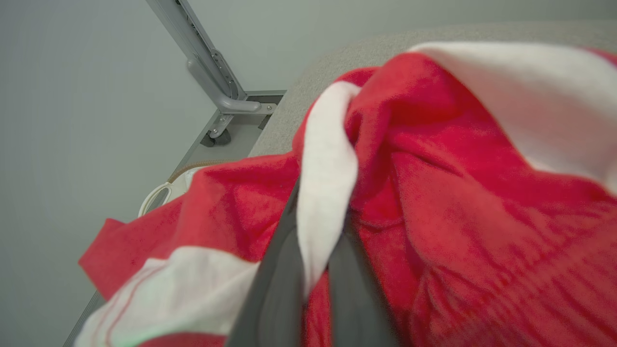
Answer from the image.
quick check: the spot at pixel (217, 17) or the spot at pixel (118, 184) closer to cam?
The spot at pixel (118, 184).
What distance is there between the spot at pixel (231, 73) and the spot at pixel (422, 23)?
About 56.8 cm.
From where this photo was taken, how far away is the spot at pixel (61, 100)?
About 42.1 cm.
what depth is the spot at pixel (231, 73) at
About 76.4 cm.
